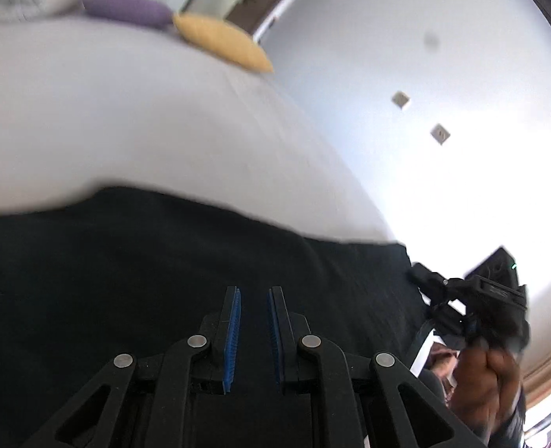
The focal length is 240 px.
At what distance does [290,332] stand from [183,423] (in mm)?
53

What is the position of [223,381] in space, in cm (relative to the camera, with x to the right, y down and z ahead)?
(-1.5, 4.7, 6.0)

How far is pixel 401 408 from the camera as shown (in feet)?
0.14

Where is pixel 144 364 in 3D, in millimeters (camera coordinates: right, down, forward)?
(-43, 47, 61)

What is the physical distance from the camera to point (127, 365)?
0.181 ft

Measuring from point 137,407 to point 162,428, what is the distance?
21 mm

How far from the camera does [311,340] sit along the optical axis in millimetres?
75

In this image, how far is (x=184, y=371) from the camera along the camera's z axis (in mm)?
57

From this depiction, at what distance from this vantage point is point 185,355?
0.06 meters

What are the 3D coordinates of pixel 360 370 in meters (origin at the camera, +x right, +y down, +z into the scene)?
(0.029, 0.047, 0.065)

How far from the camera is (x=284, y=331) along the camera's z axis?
0.277ft

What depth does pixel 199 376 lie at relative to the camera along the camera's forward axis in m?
0.06

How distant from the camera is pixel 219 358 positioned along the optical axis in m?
0.07

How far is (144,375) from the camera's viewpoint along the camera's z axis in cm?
5.6
